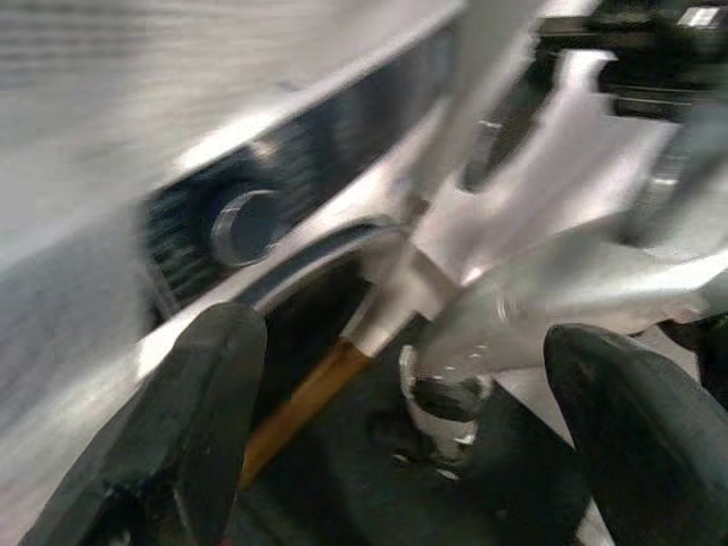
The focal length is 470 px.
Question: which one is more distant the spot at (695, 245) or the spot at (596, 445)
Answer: the spot at (695, 245)

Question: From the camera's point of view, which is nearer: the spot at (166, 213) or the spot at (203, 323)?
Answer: the spot at (203, 323)

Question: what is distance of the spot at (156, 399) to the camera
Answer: 6.5 centimetres

